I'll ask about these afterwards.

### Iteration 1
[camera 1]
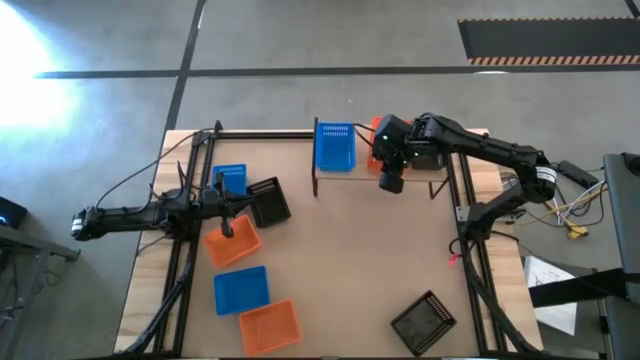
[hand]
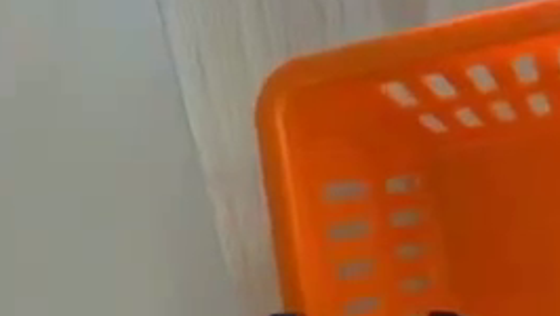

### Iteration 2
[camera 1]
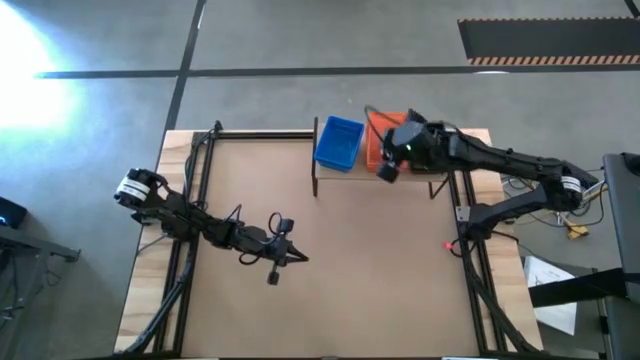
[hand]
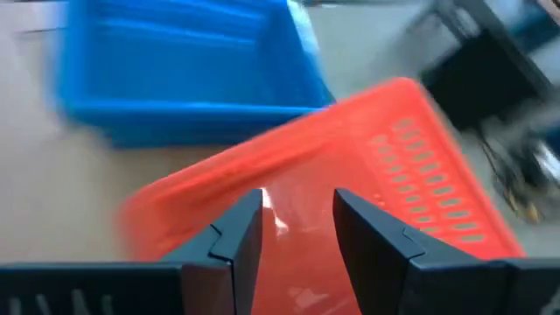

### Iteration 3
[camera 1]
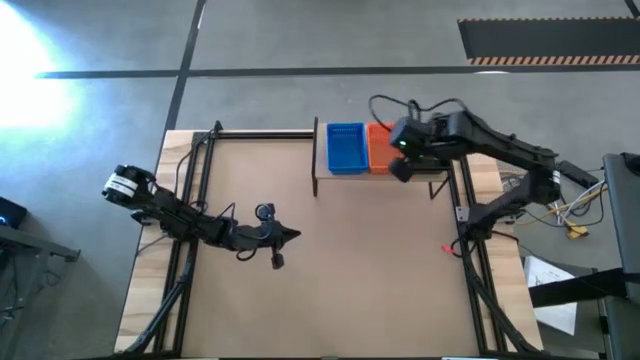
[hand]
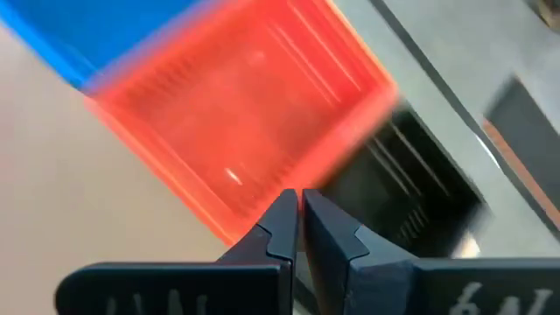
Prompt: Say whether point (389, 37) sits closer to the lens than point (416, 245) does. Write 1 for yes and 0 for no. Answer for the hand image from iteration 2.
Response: 0

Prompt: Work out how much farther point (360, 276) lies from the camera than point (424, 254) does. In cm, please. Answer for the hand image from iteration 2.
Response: It's 2 cm farther away.

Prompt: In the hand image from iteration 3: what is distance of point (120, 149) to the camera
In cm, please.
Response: Its depth is about 34 cm.

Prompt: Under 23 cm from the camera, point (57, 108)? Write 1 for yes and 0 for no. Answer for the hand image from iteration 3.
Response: 0

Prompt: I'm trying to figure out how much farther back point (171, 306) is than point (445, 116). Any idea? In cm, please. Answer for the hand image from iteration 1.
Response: 14 cm behind.

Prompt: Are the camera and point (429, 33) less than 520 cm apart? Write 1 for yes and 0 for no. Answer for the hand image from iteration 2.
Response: 1

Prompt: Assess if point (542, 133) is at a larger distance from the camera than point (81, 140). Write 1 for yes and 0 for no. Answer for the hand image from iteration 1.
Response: 0

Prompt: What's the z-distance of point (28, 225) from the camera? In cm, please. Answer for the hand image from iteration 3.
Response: Point (28, 225) sits about 30 cm away.

